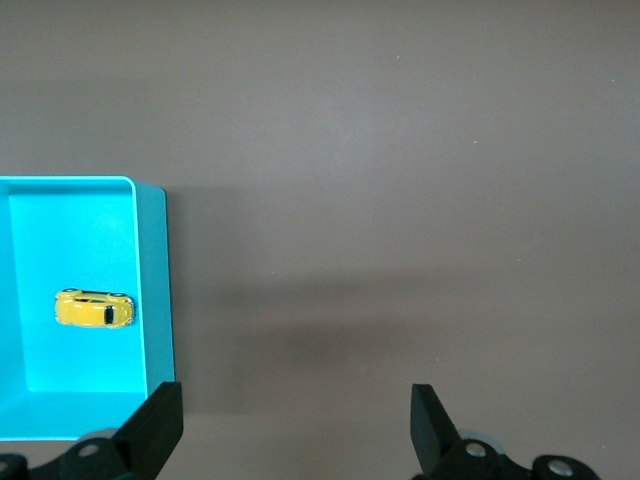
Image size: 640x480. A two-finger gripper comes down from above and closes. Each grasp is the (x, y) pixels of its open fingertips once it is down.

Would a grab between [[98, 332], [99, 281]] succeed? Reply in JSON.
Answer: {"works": true}

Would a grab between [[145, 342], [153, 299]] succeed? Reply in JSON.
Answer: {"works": false, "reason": "misses"}

